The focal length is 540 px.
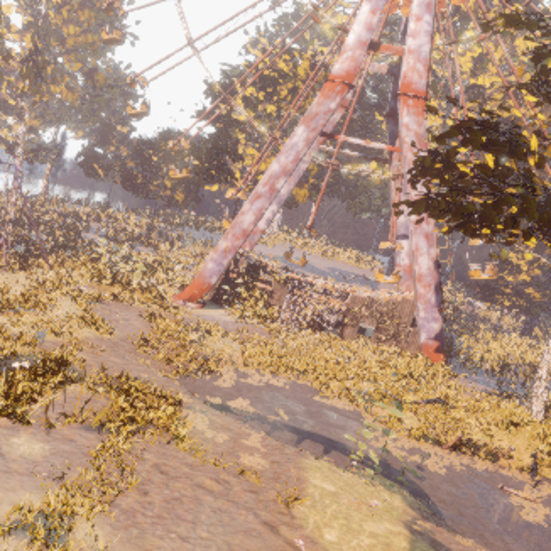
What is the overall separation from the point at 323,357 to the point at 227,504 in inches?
702

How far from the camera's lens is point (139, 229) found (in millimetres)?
59234

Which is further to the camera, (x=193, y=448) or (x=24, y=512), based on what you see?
(x=193, y=448)

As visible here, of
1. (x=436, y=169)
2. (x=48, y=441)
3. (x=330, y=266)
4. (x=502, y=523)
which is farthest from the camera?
(x=330, y=266)

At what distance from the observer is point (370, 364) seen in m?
31.0

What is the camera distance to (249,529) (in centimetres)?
1080

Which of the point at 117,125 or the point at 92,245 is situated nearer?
the point at 92,245

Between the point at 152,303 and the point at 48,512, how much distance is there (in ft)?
68.9

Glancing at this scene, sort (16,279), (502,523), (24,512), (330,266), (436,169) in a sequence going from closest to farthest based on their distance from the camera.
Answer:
(24,512), (502,523), (436,169), (16,279), (330,266)

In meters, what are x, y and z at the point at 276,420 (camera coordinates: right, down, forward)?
(-0.10, 5.06, 19.07)

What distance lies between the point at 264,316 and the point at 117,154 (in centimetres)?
4026

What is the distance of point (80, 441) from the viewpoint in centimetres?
1209

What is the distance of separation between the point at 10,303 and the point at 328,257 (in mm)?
59221

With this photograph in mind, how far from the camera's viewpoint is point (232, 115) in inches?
1936

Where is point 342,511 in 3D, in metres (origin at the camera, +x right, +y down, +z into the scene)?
(1.44, 5.45, 12.81)

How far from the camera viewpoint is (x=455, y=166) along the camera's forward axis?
76.6 feet

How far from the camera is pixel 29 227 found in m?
47.9

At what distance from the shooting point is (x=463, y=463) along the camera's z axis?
20.4 meters

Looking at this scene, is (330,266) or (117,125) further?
(330,266)

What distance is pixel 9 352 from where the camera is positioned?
15.7 metres

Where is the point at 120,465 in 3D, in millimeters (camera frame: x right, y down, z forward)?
(-3485, 4243, 11604)

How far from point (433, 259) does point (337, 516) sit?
22890mm

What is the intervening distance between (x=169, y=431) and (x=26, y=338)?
6.95m
